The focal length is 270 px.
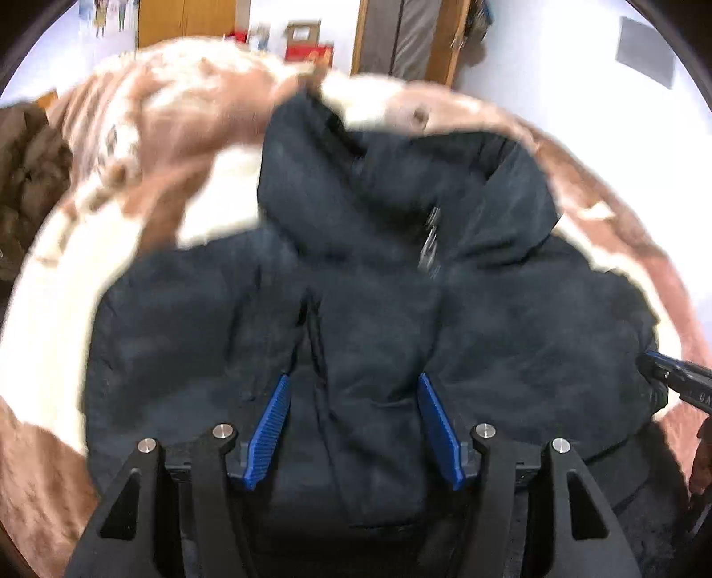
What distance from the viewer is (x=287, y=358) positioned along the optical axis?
0.403 ft

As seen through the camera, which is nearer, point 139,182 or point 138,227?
point 138,227

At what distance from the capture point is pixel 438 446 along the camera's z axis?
81mm

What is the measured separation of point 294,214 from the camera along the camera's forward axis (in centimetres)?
19.9

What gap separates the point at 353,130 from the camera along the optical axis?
247 mm

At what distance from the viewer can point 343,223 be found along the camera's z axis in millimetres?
200

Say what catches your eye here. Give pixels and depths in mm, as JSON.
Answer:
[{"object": "black jacket", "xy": [378, 289], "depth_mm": 145}]

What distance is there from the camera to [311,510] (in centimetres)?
8.4

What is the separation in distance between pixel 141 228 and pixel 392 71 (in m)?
2.990

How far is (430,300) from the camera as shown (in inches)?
5.74

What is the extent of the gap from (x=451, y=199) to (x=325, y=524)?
234 millimetres

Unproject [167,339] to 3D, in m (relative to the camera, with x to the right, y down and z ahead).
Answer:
(-0.093, 0.018, 0.116)

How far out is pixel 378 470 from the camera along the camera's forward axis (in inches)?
3.70

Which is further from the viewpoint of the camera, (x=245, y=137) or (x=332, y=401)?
(x=245, y=137)

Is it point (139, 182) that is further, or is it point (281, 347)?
point (139, 182)

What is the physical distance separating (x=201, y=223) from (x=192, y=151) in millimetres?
188

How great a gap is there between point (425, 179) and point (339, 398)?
191 millimetres

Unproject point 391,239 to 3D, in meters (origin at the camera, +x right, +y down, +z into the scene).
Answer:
(0.031, -0.050, 0.201)
